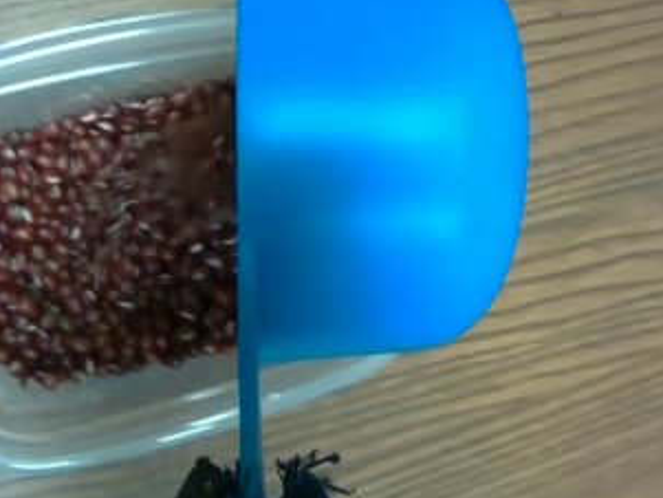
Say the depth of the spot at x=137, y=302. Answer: 23.1 centimetres
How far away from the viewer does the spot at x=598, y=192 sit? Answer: 33.5 centimetres
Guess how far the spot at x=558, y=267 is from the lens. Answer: 32.9 centimetres
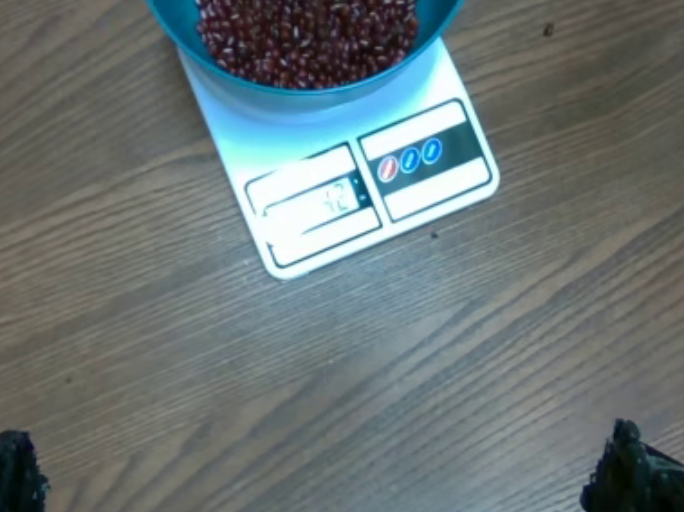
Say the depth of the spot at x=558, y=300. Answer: 36.6 centimetres
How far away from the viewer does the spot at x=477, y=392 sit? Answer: 35.7 centimetres
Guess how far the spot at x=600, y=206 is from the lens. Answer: 37.4 centimetres
